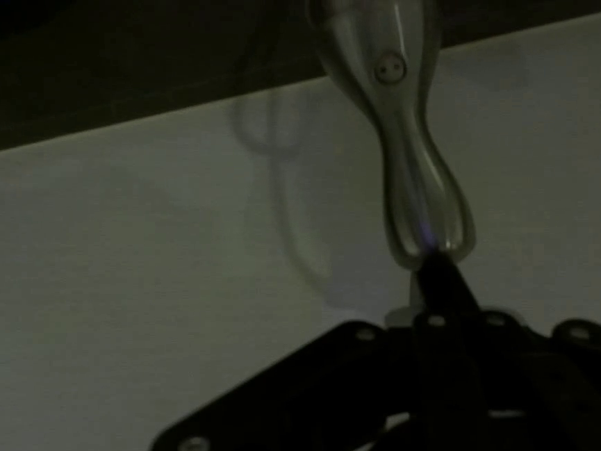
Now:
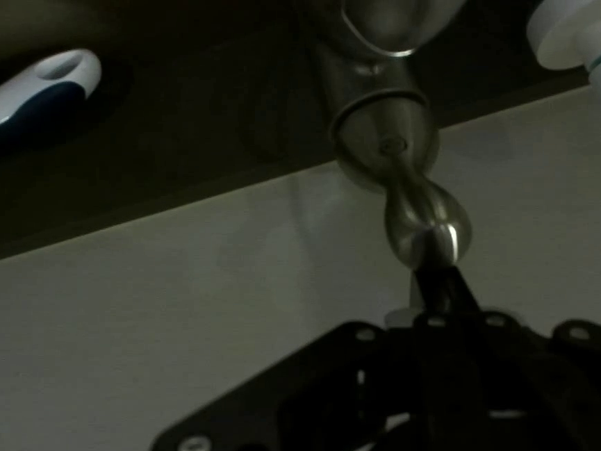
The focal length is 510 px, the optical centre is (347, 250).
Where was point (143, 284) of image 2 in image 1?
[98, 202]
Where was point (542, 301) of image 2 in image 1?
[547, 251]
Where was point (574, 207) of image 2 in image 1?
[594, 146]
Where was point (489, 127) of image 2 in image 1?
[504, 48]
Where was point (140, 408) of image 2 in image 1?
[86, 339]
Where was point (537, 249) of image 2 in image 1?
[547, 192]
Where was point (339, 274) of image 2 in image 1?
[320, 205]
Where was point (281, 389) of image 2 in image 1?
on the gripper
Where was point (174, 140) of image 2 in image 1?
[142, 38]
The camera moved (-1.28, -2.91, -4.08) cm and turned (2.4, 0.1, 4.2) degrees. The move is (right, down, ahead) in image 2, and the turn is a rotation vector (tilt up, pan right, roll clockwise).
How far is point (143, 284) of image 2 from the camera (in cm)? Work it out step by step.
Same point in image 1: (98, 202)
Lens distortion: small
Without the rotation = (98, 202) rotated by (-2.4, -0.1, -4.2) degrees = (95, 242)
Parallax in x = 95 - 143 = -48 px
Pixels from centre = 95 - 347 = -252 px
Depth = (focal length * move right - pixels from centre * move ahead) / parallax = (510 * (-1.28) - (-252) * (-4.08)) / (-48) = (-652.8 - 1028.16) / (-48) = -1680.96 / (-48) = 35.0 cm
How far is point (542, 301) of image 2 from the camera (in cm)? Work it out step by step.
Same point in image 1: (547, 251)
Lens distortion: small
Without the rotation = (547, 251) rotated by (-2.4, -0.1, -4.2) degrees = (546, 258)
Parallax in y = 258 - 301 = -43 px
Pixels from centre = 258 - 250 = 8 px
Depth = (focal length * move down - pixels from centre * move ahead) / parallax = (510 * (-2.91) - 8 * (-4.08)) / (-43) = (-1484.1 - (-32.64)) / (-43) = -1451.46 / (-43) = 33.8 cm
